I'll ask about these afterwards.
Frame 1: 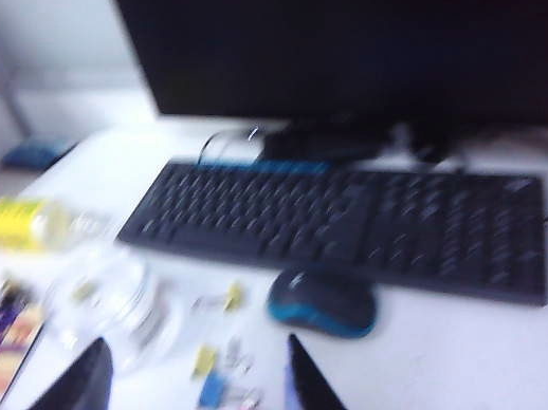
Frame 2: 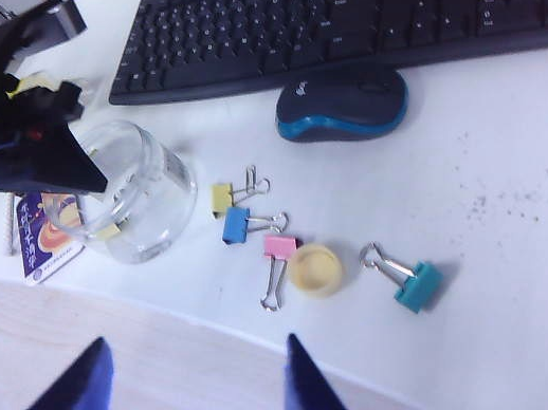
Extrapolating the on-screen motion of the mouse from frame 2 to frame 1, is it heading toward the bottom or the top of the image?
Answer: The bottom
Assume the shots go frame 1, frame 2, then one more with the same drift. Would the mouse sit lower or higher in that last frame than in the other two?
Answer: Higher
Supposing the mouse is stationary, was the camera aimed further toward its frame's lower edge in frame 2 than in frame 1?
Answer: Yes
